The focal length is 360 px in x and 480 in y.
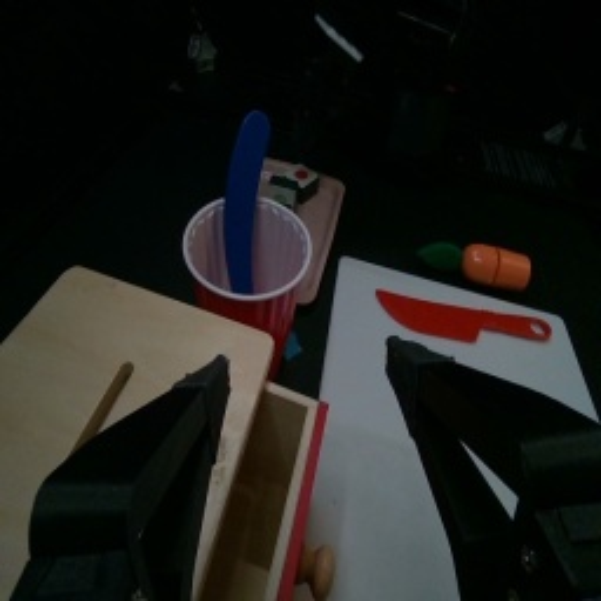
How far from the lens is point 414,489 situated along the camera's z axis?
0.283 m

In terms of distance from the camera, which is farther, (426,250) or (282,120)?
(282,120)

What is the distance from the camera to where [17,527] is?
0.154 m

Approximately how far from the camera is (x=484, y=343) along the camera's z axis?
1.228 ft

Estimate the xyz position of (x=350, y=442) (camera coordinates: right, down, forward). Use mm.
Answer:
(42, 84, 300)

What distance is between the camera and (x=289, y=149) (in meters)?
0.570

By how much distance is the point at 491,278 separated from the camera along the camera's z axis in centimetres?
41.2

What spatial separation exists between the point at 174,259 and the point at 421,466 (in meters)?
0.301

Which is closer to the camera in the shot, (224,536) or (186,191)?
(224,536)

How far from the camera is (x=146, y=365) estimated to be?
0.665ft

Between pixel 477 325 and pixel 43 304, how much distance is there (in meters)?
0.387

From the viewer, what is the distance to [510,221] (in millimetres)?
514

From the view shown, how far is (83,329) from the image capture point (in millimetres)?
211

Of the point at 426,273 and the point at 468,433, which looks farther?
the point at 426,273

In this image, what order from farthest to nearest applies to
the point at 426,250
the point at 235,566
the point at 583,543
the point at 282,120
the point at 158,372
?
1. the point at 282,120
2. the point at 426,250
3. the point at 235,566
4. the point at 158,372
5. the point at 583,543

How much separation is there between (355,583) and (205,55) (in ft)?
2.412

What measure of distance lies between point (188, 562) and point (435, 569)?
215mm

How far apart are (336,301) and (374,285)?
5.0 cm

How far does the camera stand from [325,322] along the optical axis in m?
0.376

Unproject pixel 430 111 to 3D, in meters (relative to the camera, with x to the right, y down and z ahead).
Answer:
(0.188, -0.213, 0.520)

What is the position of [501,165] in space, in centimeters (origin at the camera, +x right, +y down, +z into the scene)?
(33.9, -18.0, 60.8)

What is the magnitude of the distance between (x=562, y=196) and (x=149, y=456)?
2.143ft

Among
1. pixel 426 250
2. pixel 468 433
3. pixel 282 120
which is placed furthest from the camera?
pixel 282 120
